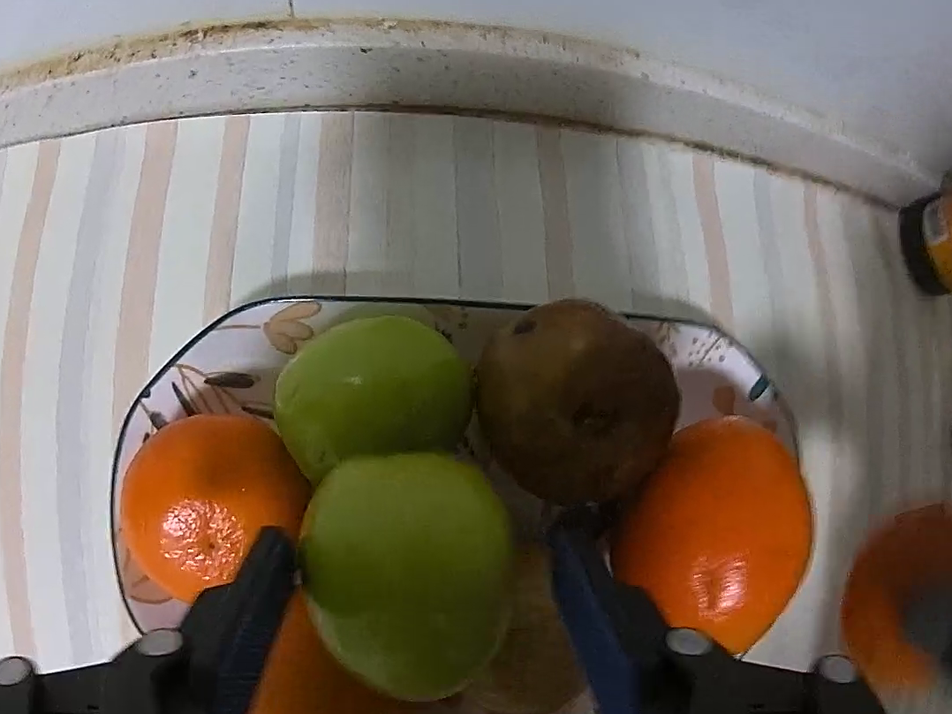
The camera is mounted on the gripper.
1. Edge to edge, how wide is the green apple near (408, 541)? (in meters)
0.044
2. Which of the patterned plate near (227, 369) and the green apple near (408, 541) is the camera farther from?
patterned plate
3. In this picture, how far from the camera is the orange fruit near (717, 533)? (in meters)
0.137
